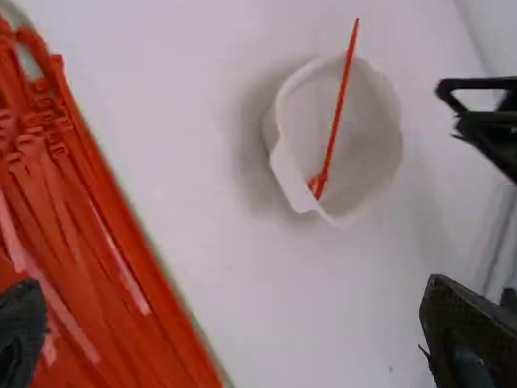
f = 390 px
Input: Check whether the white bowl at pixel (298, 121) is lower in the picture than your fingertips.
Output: No.
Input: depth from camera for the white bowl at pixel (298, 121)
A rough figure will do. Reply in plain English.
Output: Around 39 cm.
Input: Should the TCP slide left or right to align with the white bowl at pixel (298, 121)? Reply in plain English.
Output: Right.
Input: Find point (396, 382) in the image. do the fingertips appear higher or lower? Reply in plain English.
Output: In the image, the fingertips appear higher than point (396, 382).
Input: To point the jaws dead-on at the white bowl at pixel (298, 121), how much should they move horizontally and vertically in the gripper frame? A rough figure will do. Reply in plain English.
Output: It's 6 cm right and 7 cm down.
